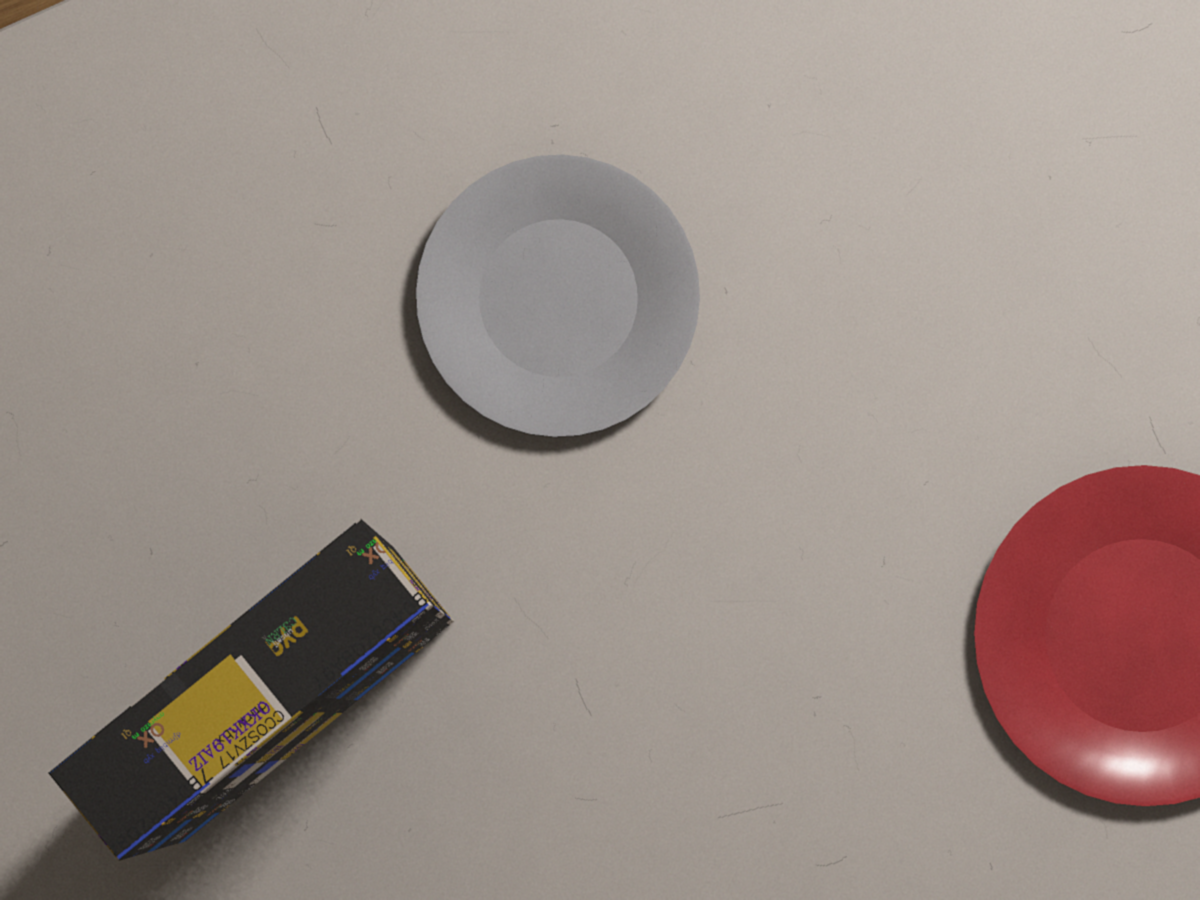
Pixel (1062, 706) vs the box located at (252, 695), which is nearer the lens? Answer: the box located at (252, 695)
How far does pixel (743, 603) lie from the point of view of this shot (m)? Answer: about 2.06 m
From where this photo was taken, how far away is the plate located at (558, 295) (m)? Answer: about 2.07 m
Could you estimate how far pixel (657, 274) is from the camera (m)? Answer: about 2.06 m
